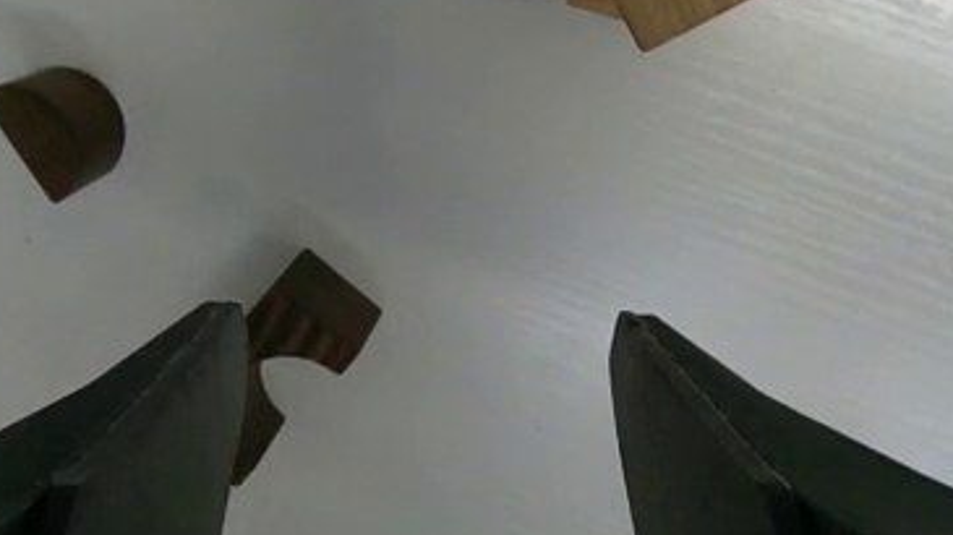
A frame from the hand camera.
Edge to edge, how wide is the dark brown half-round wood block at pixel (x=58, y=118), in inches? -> I'd put it at 1.2 inches.
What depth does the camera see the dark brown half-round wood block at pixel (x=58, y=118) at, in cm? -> Around 26.8 centimetres.
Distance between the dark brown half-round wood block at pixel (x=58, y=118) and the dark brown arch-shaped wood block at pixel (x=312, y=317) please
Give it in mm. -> approx 84 millimetres
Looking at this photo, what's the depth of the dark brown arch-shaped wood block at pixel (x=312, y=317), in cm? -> About 27.1 centimetres.
